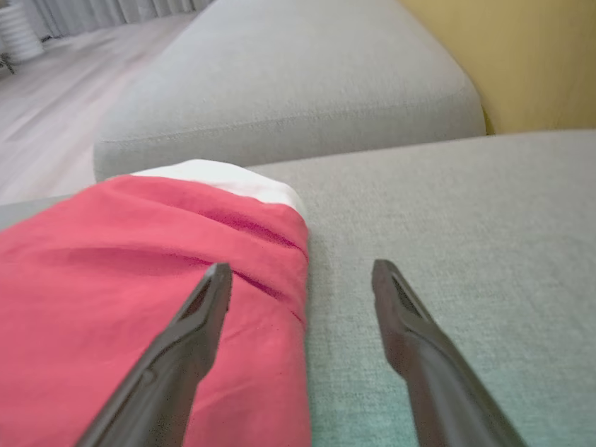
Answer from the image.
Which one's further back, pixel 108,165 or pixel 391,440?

pixel 108,165

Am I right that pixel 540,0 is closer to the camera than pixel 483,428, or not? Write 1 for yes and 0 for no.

0

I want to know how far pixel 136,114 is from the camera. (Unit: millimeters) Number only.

493

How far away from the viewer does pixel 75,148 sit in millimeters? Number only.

1291

